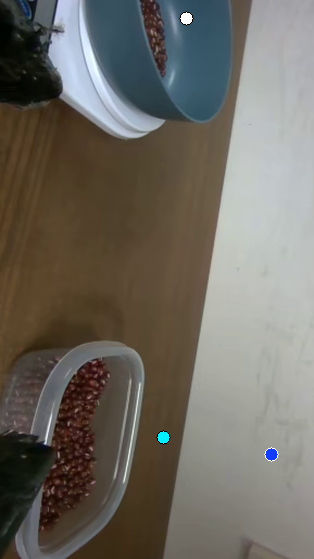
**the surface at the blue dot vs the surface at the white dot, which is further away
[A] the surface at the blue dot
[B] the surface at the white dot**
[A]

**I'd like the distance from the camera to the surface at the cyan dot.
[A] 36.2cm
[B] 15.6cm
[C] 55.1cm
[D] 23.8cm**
[C]

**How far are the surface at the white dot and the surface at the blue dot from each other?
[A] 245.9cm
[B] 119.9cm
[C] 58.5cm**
[C]

